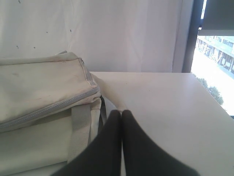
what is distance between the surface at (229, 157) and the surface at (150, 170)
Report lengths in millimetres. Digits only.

391

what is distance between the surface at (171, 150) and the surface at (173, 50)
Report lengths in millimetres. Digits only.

529

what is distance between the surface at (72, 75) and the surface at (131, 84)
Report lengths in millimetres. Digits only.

256

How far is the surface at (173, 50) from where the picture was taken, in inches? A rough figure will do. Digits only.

32

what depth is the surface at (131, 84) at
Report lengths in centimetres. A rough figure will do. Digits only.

67

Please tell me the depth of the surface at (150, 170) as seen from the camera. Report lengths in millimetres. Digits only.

58

